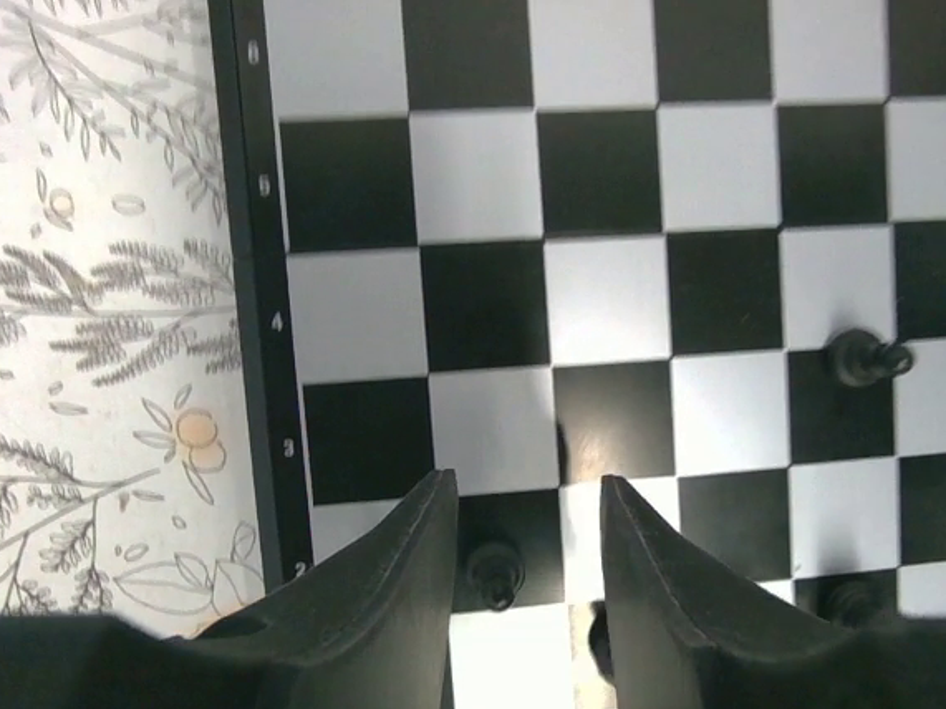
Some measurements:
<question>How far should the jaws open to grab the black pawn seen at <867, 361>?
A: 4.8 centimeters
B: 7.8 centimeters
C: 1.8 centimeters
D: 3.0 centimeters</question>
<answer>C</answer>
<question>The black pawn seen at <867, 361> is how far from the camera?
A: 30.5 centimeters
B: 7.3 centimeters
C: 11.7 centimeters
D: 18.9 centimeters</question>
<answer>D</answer>
